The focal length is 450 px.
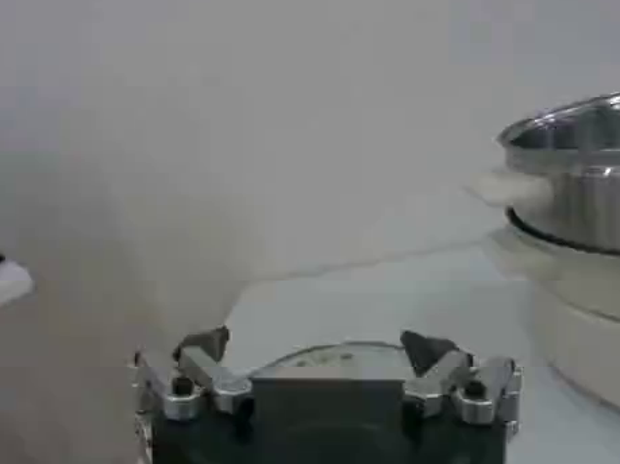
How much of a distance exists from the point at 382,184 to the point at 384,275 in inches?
5.94

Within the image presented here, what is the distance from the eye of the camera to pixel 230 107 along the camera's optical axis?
2.394ft

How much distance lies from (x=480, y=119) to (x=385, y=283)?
0.289 metres

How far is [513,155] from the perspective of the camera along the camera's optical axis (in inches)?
14.69

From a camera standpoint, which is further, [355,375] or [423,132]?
[423,132]

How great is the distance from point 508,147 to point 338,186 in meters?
0.394

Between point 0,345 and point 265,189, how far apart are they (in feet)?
2.477

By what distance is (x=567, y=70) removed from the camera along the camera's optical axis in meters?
0.638

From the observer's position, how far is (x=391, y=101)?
0.691 metres

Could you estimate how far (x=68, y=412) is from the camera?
1043 mm

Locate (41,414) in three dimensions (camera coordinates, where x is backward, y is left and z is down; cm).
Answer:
(-106.0, 65.5, 44.6)

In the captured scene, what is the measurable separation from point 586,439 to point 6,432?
1.288 m

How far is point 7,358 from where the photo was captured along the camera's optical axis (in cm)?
100.9

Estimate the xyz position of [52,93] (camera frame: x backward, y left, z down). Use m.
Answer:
(-0.761, 0.454, -0.244)

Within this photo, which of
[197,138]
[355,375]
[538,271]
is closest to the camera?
[538,271]

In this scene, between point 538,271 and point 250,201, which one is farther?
point 250,201

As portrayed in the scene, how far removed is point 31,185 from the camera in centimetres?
83.9

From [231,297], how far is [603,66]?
70.8 cm

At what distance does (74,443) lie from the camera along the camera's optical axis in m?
1.081

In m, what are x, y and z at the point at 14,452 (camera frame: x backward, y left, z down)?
(-1.122, 0.765, 0.571)

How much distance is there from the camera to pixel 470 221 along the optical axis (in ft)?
2.438

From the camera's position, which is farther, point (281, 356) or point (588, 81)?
point (588, 81)

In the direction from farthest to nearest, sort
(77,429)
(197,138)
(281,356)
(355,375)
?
1. (77,429)
2. (197,138)
3. (281,356)
4. (355,375)
